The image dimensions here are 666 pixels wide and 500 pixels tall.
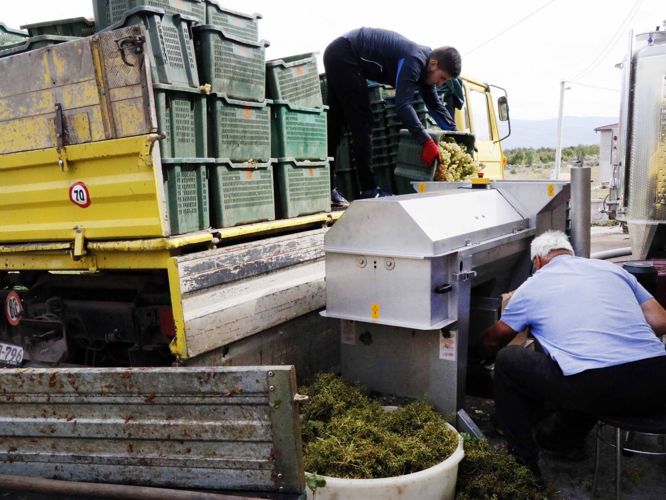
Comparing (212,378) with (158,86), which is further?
(158,86)

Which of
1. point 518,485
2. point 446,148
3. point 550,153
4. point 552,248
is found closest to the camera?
point 518,485

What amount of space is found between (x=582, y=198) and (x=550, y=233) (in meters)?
1.07

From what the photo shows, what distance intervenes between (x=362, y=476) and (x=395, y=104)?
10.5 ft

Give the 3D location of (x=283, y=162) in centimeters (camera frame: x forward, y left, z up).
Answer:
(394, 35, 61)

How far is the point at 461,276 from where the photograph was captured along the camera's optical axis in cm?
316

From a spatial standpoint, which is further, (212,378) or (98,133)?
(98,133)

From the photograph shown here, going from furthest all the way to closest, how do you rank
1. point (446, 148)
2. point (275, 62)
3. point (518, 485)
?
point (446, 148) > point (275, 62) > point (518, 485)

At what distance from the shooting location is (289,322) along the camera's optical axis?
380 cm

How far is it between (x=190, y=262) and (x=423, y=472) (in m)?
1.56

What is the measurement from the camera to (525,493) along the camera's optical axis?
2706 mm

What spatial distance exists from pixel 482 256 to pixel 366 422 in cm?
131

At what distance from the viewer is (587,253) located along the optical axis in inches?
181

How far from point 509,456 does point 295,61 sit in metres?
2.96

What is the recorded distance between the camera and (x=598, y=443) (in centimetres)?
291

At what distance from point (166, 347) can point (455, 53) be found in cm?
335

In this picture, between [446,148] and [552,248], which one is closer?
[552,248]

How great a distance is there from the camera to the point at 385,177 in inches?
229

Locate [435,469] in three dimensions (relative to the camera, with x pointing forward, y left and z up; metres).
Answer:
(2.57, -0.46, -0.99)

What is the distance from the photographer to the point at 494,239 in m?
3.74

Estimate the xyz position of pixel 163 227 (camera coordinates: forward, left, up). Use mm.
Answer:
(3008, 901, 121)

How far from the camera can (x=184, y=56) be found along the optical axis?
3.16m

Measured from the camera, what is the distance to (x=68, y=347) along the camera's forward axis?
3632 millimetres
